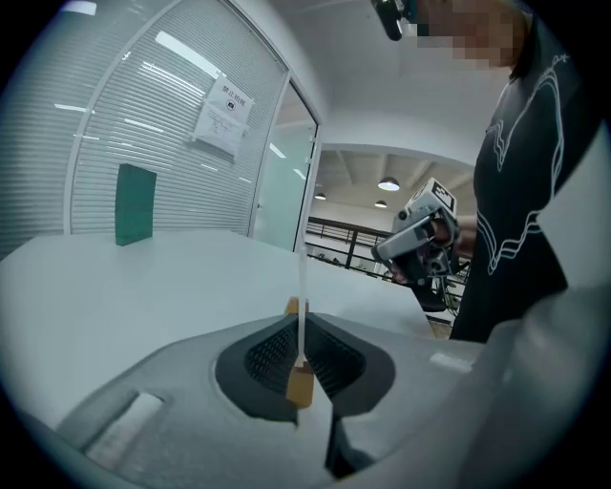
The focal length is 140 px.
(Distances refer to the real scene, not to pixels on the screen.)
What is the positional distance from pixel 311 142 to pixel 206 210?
68.95 inches

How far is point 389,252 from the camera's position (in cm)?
18.6

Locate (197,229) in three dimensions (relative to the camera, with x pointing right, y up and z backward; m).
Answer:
(-0.630, 0.079, -0.735)

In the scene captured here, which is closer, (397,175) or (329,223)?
(329,223)

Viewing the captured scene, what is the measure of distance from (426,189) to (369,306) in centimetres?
26.8

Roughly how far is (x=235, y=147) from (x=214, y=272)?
0.891 m

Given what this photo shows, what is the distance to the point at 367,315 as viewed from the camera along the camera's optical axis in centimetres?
26.3

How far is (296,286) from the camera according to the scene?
34.4 centimetres

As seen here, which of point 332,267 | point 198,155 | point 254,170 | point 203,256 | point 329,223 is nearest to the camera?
point 203,256

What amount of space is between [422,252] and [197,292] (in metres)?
0.406

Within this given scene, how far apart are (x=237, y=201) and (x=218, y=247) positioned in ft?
1.880

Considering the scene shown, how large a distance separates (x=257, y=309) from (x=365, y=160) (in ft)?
16.216

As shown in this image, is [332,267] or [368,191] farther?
[368,191]

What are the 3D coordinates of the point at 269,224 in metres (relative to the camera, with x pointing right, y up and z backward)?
(-0.367, 0.194, -1.509)

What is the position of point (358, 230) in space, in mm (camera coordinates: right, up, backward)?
(771, 177, -1966)

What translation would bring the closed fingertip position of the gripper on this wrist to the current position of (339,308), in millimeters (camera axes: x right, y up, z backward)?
(65, -81, -169)

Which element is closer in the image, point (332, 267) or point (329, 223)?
point (332, 267)

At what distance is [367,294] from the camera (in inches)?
14.26

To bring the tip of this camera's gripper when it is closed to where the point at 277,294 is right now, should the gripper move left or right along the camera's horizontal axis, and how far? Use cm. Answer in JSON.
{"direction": "left", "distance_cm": 6.3}

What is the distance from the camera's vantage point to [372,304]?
0.314 meters

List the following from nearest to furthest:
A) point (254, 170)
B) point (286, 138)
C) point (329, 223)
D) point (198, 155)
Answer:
1. point (198, 155)
2. point (254, 170)
3. point (286, 138)
4. point (329, 223)

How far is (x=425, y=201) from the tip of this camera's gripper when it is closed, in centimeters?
24.8

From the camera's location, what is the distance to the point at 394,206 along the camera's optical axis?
4297mm

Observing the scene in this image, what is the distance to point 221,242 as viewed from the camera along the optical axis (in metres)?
0.591

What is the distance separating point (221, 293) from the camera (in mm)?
242

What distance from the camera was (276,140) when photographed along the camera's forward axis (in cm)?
123.2

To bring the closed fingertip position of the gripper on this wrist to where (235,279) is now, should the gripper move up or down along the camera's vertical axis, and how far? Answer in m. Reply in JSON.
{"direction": "down", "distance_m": 0.030}
